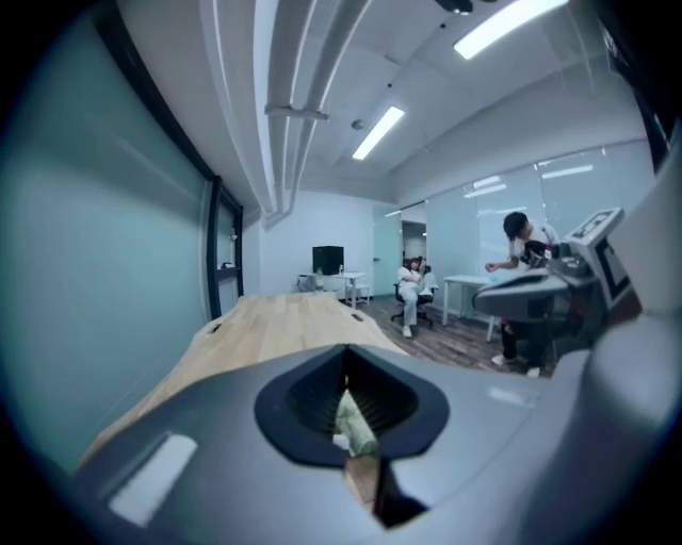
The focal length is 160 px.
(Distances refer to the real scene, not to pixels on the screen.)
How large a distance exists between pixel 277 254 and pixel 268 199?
1.229m

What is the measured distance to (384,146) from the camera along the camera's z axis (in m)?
3.082

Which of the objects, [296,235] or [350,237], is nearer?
[296,235]

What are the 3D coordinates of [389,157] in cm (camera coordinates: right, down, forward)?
(115.0, -276.0, 348.3)

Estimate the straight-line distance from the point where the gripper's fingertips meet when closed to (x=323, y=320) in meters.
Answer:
0.693

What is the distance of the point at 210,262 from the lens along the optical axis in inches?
45.10

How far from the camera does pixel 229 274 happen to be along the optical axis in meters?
1.718

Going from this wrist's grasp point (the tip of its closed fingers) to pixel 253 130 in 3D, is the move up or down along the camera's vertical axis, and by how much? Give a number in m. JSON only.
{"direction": "up", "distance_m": 1.084}

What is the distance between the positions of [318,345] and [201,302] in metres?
1.233

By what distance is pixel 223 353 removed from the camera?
0.410 metres

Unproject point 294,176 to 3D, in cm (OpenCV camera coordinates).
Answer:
(-60.7, -112.6, 178.9)

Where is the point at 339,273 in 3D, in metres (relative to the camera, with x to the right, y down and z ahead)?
(-0.074, 0.114, 2.829)

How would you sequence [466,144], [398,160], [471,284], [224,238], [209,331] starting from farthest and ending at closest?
[398,160]
[466,144]
[471,284]
[224,238]
[209,331]

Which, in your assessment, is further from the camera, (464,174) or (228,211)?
(464,174)

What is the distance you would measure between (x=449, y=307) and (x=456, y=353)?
5.119ft

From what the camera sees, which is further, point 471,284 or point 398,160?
point 398,160

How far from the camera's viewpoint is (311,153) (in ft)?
10.381

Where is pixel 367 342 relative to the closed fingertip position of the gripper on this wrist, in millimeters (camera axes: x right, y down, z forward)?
(77, 221, 434)

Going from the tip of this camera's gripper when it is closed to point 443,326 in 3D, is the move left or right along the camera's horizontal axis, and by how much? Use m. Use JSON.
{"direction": "right", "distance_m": 1.618}

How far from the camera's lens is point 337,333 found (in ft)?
2.030

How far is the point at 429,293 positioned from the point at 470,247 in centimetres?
129.9

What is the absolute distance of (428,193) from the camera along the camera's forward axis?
329.5cm

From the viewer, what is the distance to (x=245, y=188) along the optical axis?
147.1 centimetres

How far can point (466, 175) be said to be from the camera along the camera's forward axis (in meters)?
2.366

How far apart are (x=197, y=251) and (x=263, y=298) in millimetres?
681

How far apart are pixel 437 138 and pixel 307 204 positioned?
11.111 feet

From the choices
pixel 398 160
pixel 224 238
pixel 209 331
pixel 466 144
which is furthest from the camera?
pixel 398 160
